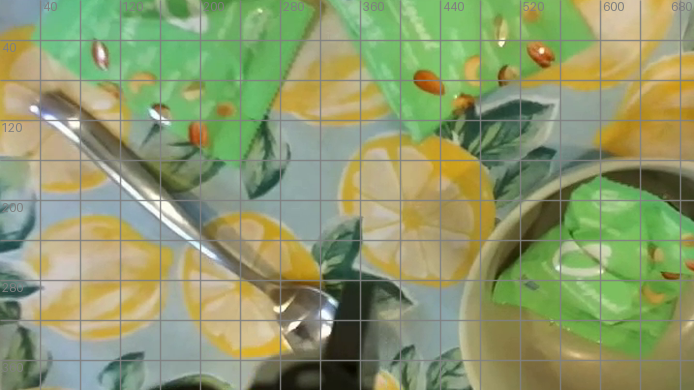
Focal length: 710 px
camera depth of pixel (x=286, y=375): 0.118m
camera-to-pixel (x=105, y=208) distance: 0.368m
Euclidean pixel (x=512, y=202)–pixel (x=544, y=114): 0.045m
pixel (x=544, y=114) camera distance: 0.320m
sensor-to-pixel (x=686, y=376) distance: 0.312m
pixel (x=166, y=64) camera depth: 0.326m
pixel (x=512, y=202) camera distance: 0.335m
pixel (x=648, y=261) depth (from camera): 0.292m
